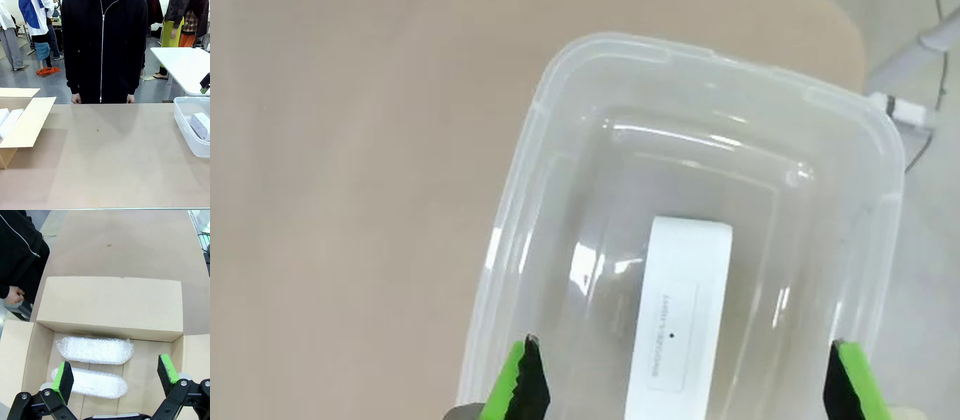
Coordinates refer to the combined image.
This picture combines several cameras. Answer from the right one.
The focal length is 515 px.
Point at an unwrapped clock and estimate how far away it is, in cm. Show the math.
Pixel: (678, 328)
Endpoints: (638, 323), (717, 335)
Span in the image = √((717 − 638)² + (335 − 323)²) = 80 px
True span ≈ 4.5 cm
Depth = focal length × true span ÷ span in the image = 515 × 4.5 ÷ 80 = 29.0 cm
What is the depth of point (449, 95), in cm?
37.0
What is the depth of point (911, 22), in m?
1.313
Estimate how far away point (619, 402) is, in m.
0.357
